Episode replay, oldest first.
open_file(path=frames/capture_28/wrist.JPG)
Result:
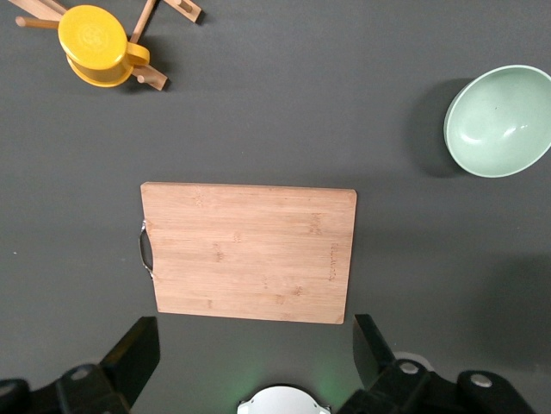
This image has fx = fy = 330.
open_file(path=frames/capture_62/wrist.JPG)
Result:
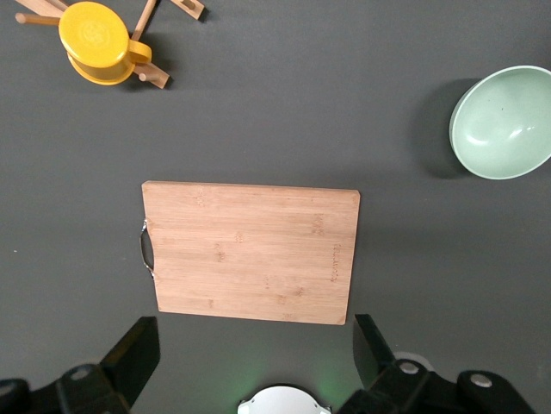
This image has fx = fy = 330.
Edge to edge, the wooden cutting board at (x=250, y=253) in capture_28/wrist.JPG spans 327 millimeters.
